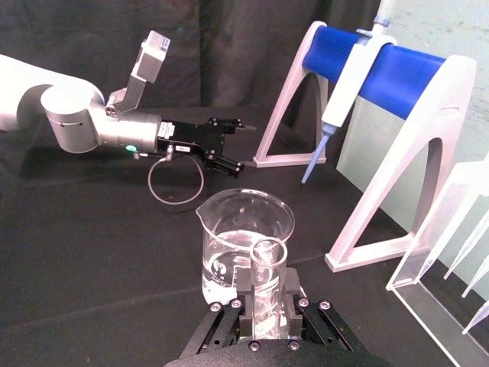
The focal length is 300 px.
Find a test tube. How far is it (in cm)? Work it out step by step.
Position in the image: (269, 251)
Opposite edges: (252, 288), (283, 288)
Span in the image = 283 − 252 = 31 px
Physical span ≈ 1.5 cm
Depth = focal length × physical span / span in the image = 300 × 1.5 / 31 = 14.5 cm
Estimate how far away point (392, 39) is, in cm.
36.9
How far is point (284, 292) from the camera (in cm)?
14.3
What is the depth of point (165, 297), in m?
0.356
